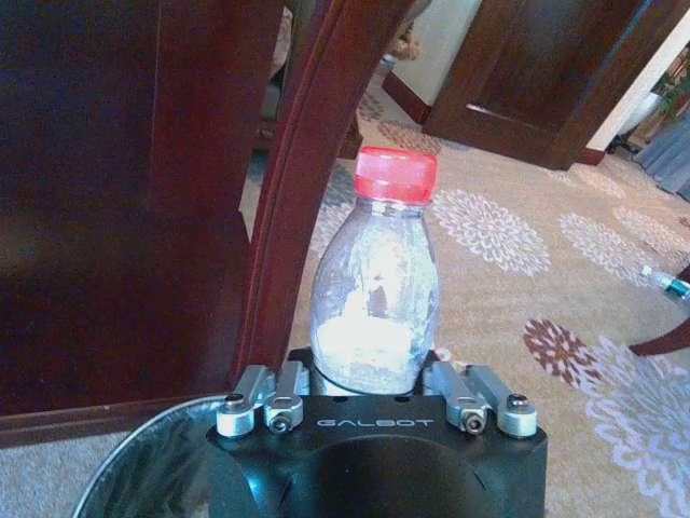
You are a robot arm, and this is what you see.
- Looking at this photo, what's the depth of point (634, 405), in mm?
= 988
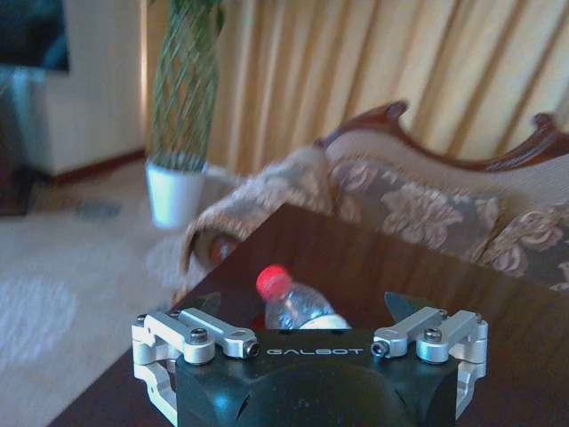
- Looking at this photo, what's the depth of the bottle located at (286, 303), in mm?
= 308
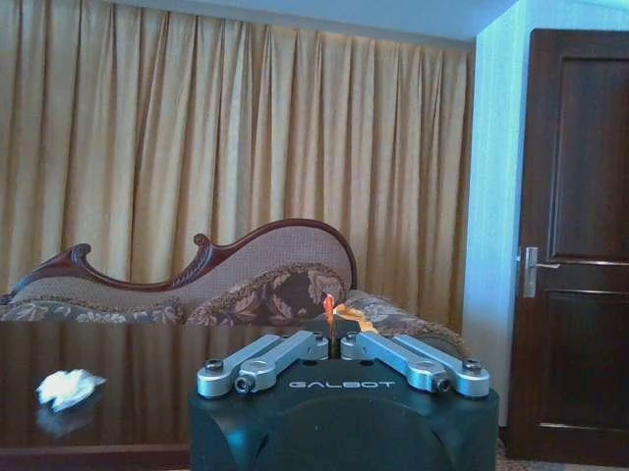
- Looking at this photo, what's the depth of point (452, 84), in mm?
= 2754
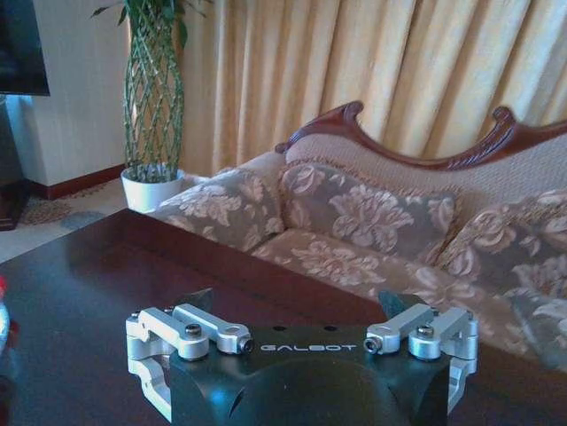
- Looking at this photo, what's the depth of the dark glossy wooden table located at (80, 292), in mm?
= 412
